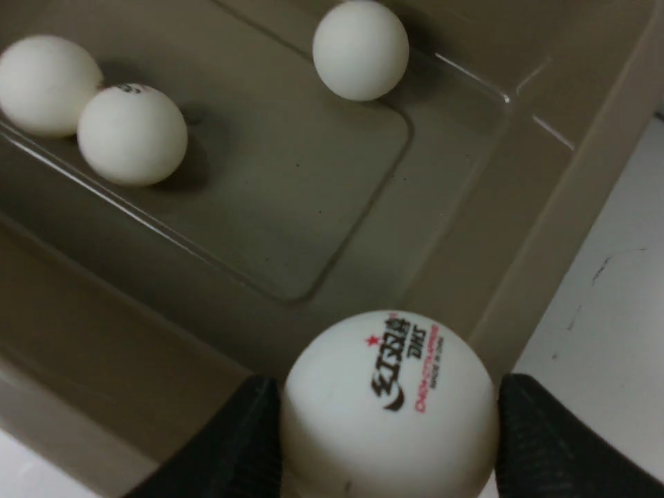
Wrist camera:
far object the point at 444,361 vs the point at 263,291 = the point at 263,291
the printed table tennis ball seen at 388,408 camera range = 9.9 cm
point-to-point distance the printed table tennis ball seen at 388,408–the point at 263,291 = 16.8 cm
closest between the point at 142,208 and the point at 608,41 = the point at 608,41
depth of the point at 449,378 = 10.4 cm
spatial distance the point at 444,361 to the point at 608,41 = 15.5 cm
